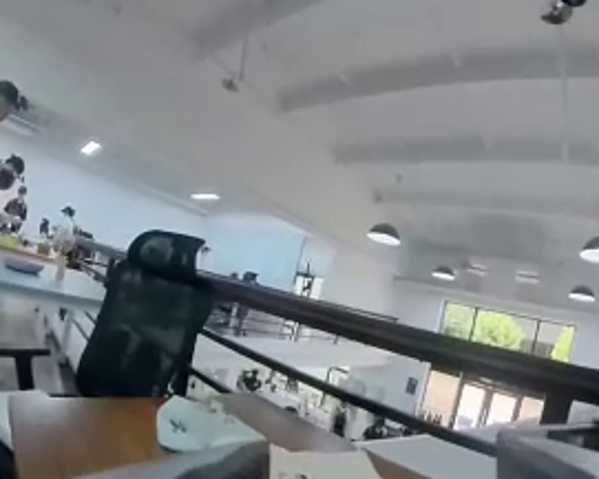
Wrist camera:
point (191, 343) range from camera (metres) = 1.09
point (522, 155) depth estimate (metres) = 3.69
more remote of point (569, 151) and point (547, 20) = point (569, 151)
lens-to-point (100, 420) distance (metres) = 0.53
